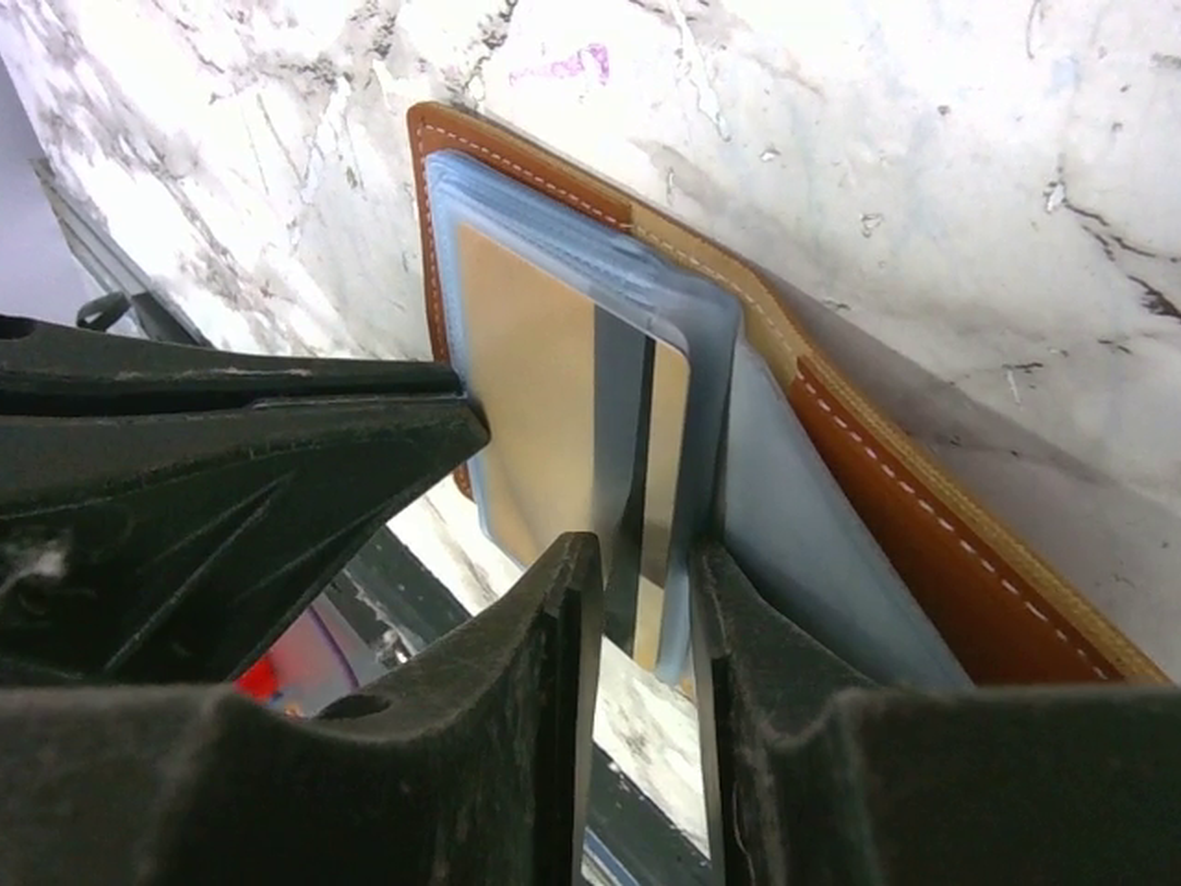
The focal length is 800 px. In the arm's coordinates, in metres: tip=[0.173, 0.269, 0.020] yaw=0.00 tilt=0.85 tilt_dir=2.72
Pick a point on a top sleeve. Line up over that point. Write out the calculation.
Top sleeve: at (709, 353)
Going straight down, the gripper lands at: (644, 549)
Offset right in the image ≈ 0.015 m
Offset up in the image ≈ 0.045 m
Image right, in the arm's axes = (cos(yaw), sin(yaw)) = (cos(0.00), sin(0.00)) = (1.000, 0.000)
Image up, in the arm's axes = (-sin(yaw), cos(yaw)) = (0.000, 1.000)
Move = offset right × image right + offset up × image up = 0.015 × (1.000, 0.000) + 0.045 × (0.000, 1.000) = (0.015, 0.045) m
Target = tip + move = (0.173, 0.269) + (0.015, 0.045) = (0.188, 0.314) m
Length of the move = √(0.015² + 0.045²) = 0.047 m
Lined up to begin with (within 0.02 m)? 0.047 ≥ 0.02, so no
